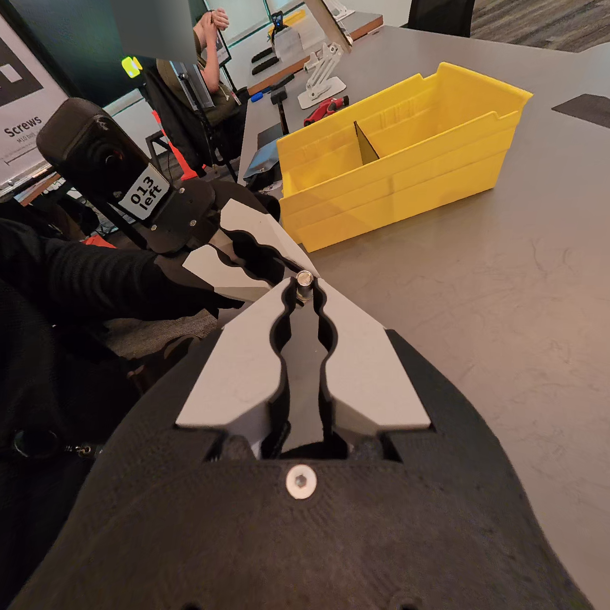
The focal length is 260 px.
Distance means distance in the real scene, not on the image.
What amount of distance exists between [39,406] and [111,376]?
0.111m

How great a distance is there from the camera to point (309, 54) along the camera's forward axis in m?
1.351

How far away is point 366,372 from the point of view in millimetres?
78

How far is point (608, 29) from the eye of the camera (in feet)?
5.790

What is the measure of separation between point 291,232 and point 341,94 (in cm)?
80.2

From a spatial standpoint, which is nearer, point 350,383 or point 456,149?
point 350,383

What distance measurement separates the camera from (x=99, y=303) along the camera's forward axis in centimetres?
33.6

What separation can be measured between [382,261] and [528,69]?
1.776 feet

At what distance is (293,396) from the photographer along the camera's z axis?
0.266 metres

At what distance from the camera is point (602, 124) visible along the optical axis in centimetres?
33.8

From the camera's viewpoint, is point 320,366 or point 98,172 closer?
point 98,172

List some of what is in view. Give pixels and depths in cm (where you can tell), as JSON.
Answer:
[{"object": "bolt", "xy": [303, 280], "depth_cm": 14.2}, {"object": "yellow divided bin", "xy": [396, 185], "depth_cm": 31.6}, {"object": "person", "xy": [204, 66]}]

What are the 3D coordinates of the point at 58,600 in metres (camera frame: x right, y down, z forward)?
(-0.035, 0.042, 0.037)

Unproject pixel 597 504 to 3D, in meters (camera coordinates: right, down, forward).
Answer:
(0.177, 0.120, 0.155)

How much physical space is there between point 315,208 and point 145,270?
22.4cm

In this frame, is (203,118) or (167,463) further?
(203,118)

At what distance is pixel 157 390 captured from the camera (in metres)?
0.071

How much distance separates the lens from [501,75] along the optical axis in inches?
20.37
